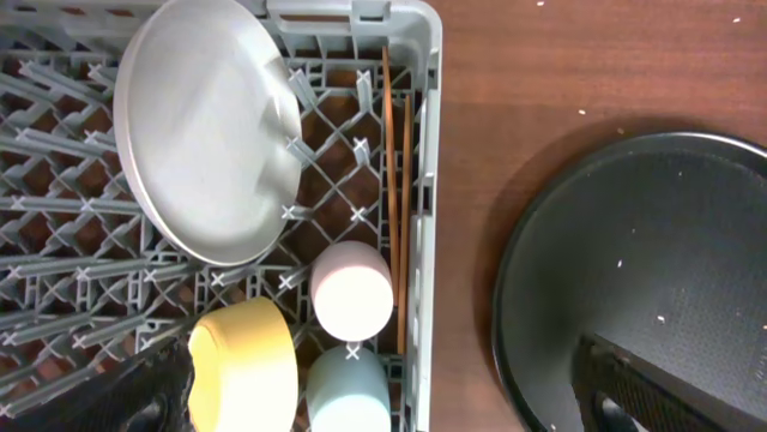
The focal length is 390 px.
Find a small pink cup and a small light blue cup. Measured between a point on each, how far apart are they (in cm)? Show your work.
Small pink cup: pixel (351, 288), depth ≈ 28.4 cm
Small light blue cup: pixel (349, 390), depth ≈ 28.9 cm
Gap across the image ≈ 7.7 cm
Depth gap = 28.9 - 28.4 = 0.5 cm
Total distance = √(gap across the image² + depth gap²) = √(7.7² + 0.5²) = 7.7 cm
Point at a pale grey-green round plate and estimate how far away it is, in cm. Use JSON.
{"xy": [205, 132], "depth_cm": 27.6}
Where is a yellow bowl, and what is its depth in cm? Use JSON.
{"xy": [246, 372], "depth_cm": 27.1}
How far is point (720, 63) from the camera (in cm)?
39.5
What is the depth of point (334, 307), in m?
0.283
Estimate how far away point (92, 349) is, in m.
0.384
